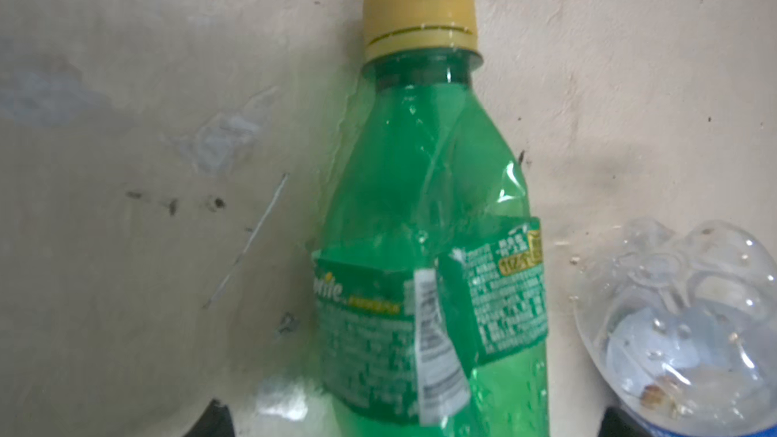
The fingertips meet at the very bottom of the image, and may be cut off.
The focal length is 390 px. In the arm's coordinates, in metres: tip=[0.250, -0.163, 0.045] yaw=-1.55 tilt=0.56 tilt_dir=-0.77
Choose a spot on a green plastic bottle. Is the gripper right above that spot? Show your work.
Green plastic bottle: at (428, 261)
Where the gripper would land: (412, 427)
Gap right in the picture ≈ -0.001 m
Gap up in the picture ≈ 0.041 m
Picture right, in the arm's axes = (cos(yaw), sin(yaw)) = (cos(-1.55), sin(-1.55)) = (0.021, -1.000)
Picture up, in the arm's axes = (-sin(yaw), cos(yaw)) = (1.000, 0.021)
Move = gap right × picture right + gap up × picture up = -0.001 × (0.021, -1.000) + 0.041 × (1.000, 0.021) = (0.041, 0.002) m
New position = tip + move = (0.250, -0.163) + (0.041, 0.002) = (0.291, -0.161) m
Distance to move = √(0.041² + 0.002²) = 0.041 m
Lined up (within 0.02 m)? 0.041 ≥ 0.02, so no
